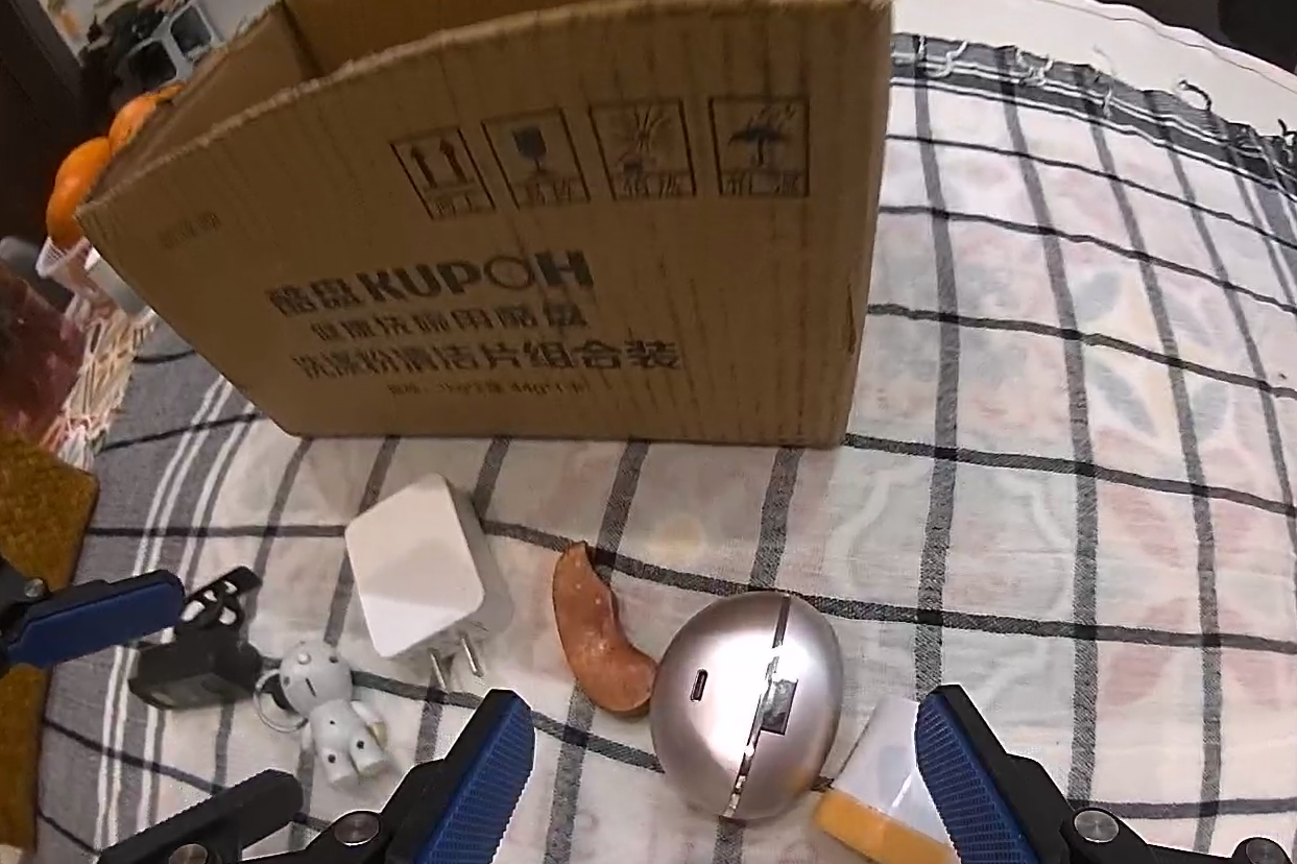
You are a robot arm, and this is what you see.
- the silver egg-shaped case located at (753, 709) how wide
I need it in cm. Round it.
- 5 centimeters wide.
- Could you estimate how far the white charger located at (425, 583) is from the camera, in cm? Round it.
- Looks like 19 centimeters.
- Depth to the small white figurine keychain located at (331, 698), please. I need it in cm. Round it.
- 18 centimeters from the camera.
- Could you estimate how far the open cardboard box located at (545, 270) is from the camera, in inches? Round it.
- The depth is 5 inches.
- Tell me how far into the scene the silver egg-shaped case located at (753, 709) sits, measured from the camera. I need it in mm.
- The depth is 159 millimeters.
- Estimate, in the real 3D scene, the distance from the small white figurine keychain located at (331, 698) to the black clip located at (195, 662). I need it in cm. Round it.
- ~7 centimeters
